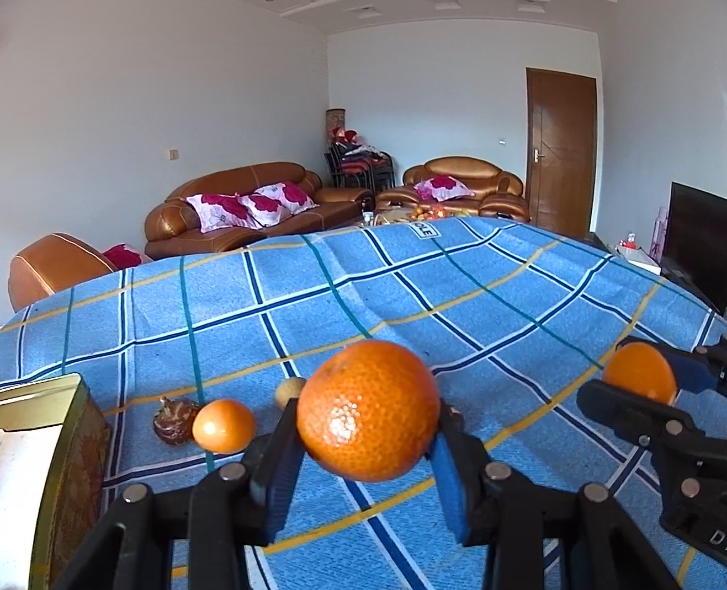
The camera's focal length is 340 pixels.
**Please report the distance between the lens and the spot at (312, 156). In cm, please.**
396.4 centimetres

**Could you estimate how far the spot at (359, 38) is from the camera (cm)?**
357.7 centimetres

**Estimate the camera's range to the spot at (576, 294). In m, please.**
0.326 metres

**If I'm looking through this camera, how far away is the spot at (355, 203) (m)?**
3.275 metres

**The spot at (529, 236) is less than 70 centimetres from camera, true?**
yes

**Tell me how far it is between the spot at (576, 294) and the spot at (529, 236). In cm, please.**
13.3 centimetres

